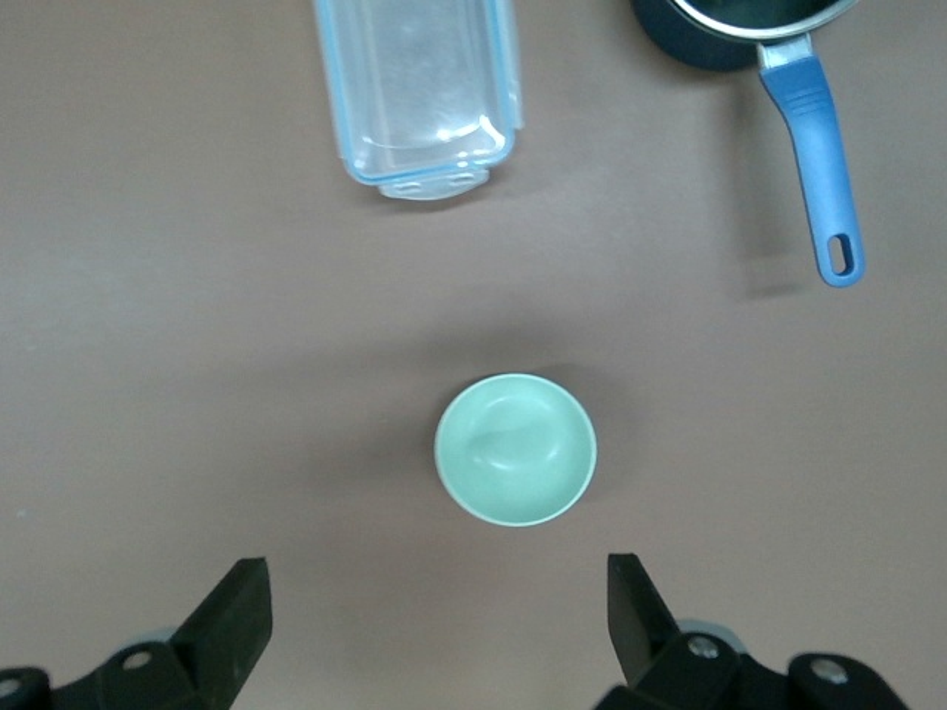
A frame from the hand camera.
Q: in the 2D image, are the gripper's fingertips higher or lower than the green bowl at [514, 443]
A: Lower.
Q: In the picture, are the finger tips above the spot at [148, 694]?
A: Yes.
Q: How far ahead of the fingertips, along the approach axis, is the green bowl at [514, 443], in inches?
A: 14.1 in.
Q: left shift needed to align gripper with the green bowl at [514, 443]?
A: No.
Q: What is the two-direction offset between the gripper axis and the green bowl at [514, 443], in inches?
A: Right 1.9 in and down 2.4 in.
